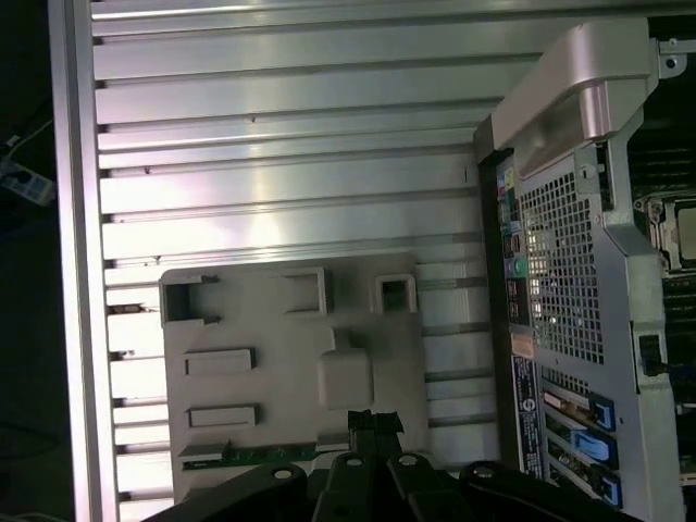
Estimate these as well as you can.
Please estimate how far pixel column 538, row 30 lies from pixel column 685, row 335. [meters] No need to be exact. They're about 0.29 meters apart.
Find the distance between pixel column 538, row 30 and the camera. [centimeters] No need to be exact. Estimated at 38 centimeters.
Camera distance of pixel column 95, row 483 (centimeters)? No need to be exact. About 36 centimeters from the camera.
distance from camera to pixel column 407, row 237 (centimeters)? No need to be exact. Maybe 38 centimeters.
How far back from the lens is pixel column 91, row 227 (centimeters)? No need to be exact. The depth is 37 centimeters.
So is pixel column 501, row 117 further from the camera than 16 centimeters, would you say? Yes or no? Yes.
